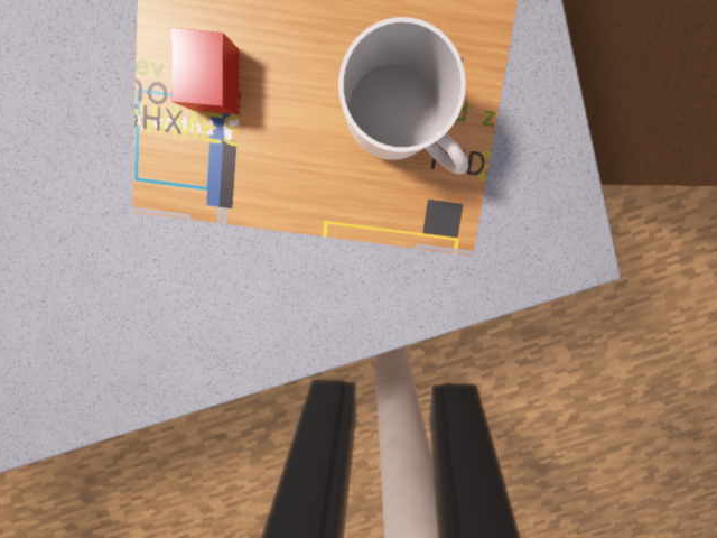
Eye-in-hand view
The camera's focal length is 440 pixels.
- Can you estimate how far the spot at <636, 409> is from the mug at <403, 91>? [m]
- 1.568 m
- Estimate, in the real 3D scene, the distance from the spot at <704, 529> to the spot at <42, 74>. [m]
- 2.273 m
- Next, the distance between the spot at <634, 118> and the block at <204, 71>. [m]
- 0.864 m
